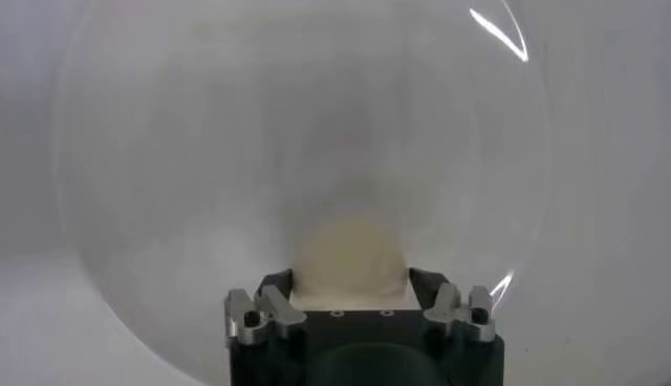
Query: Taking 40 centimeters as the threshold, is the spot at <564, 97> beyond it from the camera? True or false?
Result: false
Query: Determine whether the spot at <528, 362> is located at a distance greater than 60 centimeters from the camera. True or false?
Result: false
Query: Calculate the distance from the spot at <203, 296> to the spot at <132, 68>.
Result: About 13.8 centimeters, straight-line.
